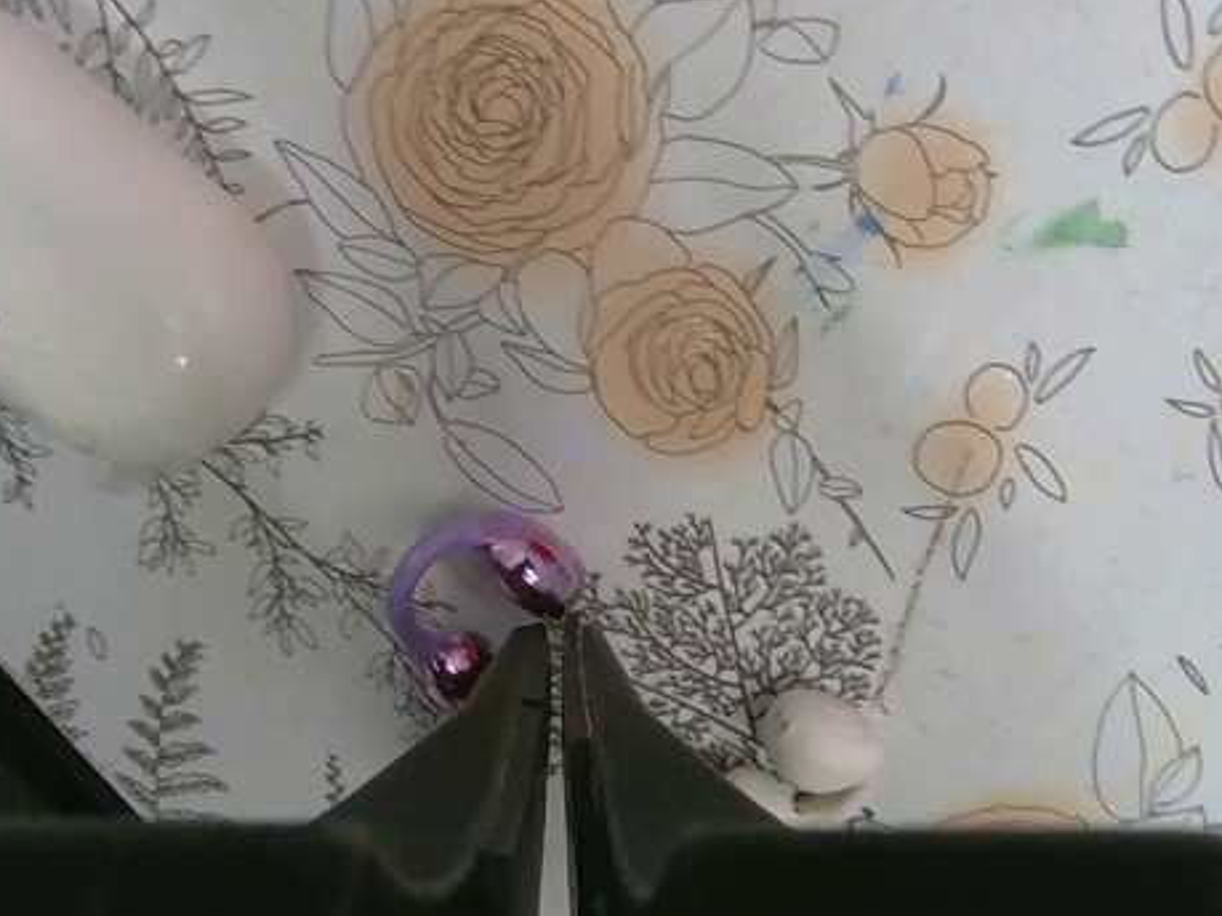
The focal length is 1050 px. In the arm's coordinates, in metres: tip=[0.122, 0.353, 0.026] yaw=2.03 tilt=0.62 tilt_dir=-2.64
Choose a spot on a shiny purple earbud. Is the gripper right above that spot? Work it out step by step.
Shiny purple earbud: at (539, 568)
Going straight down, the gripper lands at: (558, 627)
Offset right in the image: about -0.003 m
Offset up in the image: about 0.010 m
Image right, in the arm's axes = (cos(yaw), sin(yaw)) = (cos(2.03), sin(2.03)) = (-0.443, 0.896)
Image up, in the arm's axes = (-sin(yaw), cos(yaw)) = (-0.896, -0.443)
Move = offset right * image right + offset up * image up = -0.003 * (-0.443, 0.896) + 0.010 * (-0.896, -0.443) = (-0.008, -0.007) m
Goal = tip + move = (0.122, 0.353) + (-0.008, -0.007) = (0.114, 0.346) m
Length of the move = sqrt((-0.008)^2 + (-0.007)^2) = 0.011 m
Lined up (within 0.02 m)? 0.011 < 0.02, so yes
